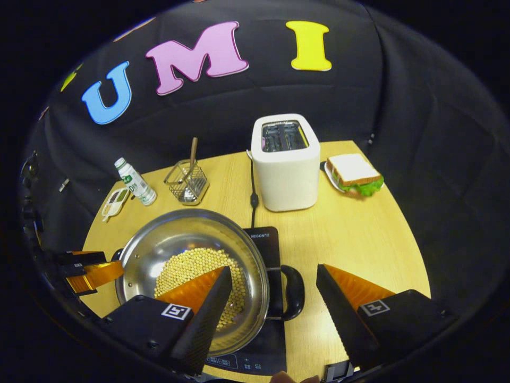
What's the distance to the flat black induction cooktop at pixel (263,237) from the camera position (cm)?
That's 29.4 cm.
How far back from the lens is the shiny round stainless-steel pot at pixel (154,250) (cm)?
Close to 24.0 cm.
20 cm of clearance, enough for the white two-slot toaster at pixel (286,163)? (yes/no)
Yes.
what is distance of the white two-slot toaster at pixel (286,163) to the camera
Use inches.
Close to 10.4 in.
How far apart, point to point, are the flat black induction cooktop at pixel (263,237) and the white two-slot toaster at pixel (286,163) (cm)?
That's roughly 15.0 cm.
